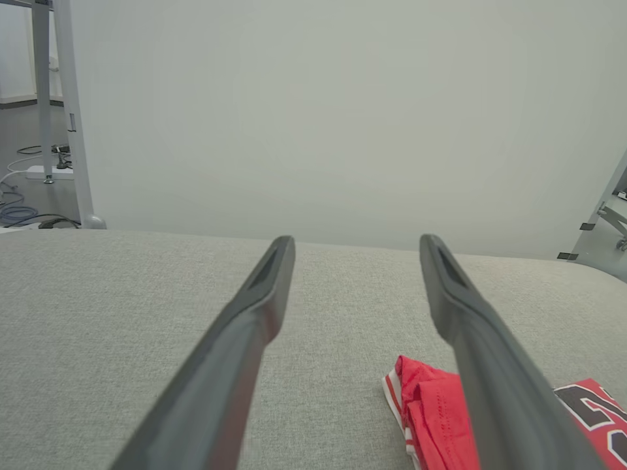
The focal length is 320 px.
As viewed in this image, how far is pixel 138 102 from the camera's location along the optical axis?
61.9 cm

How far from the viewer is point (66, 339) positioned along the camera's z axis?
0.286 m

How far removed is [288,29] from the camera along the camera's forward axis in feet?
1.830

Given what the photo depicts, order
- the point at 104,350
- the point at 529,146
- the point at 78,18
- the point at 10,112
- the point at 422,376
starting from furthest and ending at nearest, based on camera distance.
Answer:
the point at 10,112, the point at 529,146, the point at 78,18, the point at 104,350, the point at 422,376

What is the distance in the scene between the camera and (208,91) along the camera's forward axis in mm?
610

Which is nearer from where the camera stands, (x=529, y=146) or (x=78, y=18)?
(x=78, y=18)

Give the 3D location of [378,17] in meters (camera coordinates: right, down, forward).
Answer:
(0.116, -0.392, 0.546)

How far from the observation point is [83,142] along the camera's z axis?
65.7 centimetres

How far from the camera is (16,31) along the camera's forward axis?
2207 millimetres

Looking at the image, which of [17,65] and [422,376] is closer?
[422,376]

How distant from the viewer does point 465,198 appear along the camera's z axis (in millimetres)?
716

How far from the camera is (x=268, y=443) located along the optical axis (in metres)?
0.228

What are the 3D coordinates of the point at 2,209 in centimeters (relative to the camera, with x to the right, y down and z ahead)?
(-110.5, -9.2, 119.2)

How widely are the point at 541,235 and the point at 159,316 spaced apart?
0.866m

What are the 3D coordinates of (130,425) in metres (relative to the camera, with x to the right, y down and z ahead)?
(-0.125, 0.131, 0.230)

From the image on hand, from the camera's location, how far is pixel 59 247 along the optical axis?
416mm

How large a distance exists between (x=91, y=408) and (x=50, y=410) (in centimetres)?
2.6

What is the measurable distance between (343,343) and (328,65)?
1.651ft

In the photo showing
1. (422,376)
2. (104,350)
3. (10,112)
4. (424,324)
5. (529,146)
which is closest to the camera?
(422,376)

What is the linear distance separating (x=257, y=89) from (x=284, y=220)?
0.281 metres

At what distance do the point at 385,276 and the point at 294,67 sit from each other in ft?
1.389

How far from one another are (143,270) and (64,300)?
0.254 feet
